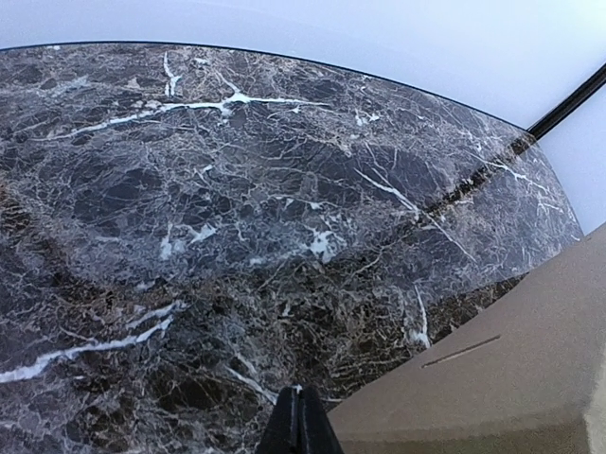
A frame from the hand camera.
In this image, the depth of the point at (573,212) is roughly 55.6 cm.
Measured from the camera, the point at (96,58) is 25.3 cm away.
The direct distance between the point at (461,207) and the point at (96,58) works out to 43.6 cm.
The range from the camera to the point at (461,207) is 35.2 cm.
